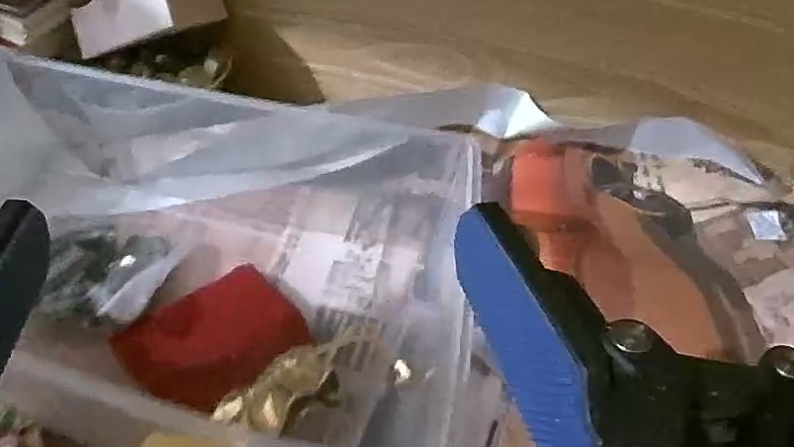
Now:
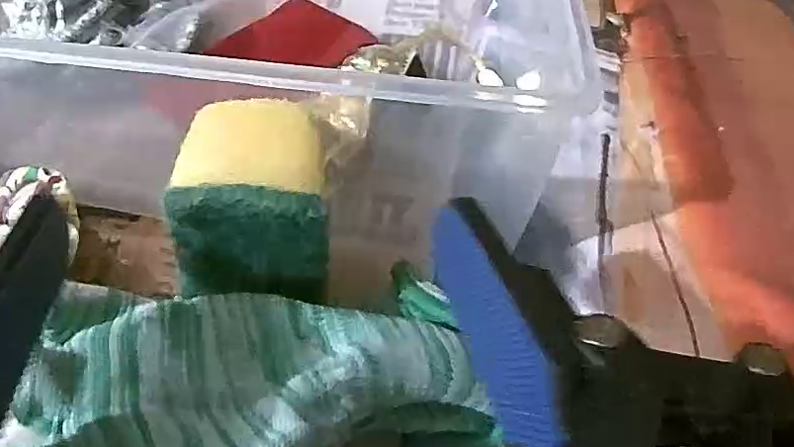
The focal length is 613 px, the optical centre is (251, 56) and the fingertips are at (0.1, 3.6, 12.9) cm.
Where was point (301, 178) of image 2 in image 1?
out of view
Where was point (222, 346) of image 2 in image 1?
out of view
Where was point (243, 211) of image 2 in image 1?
out of view
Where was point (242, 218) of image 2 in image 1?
out of view
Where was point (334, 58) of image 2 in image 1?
[265, 355]
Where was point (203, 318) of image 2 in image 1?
out of view
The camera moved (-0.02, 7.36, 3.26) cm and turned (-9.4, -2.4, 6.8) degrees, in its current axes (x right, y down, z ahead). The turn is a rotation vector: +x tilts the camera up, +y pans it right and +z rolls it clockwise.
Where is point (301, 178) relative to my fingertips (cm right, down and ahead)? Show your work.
Match in image 1: out of view, so can't triangulate
Depth by eye ≈ 11.5 cm
Right of the camera = (x - centre x) · depth / focal length = (301 - 251) · 11.5 / 613 = 0.9 cm
Down from the camera = (y - centre y) · depth / focal length = (178 - 56) · 11.5 / 613 = 2.3 cm
From the fingertips = (right, down, depth) - fingertips = (0.9, 2.3, 11.5) - (0.1, 3.6, 12.9) = (0.8, -1.3, -1.4) cm
If I closed now, would that point be between the fingertips? maybe
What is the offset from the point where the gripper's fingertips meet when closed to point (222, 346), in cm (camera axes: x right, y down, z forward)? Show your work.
Match in image 1: out of view, so can't triangulate
Depth by eye ≈ 11.1 cm
Right of the camera ≈ -0.6 cm
Down from the camera ≈ 5.7 cm
From the fingertips = (right, down, depth) - fingertips = (-0.6, 5.7, 11.1) - (0.1, 3.6, 12.9) = (-0.7, 2.1, -1.8) cm
If I closed now, would that point be between the fingertips? maybe
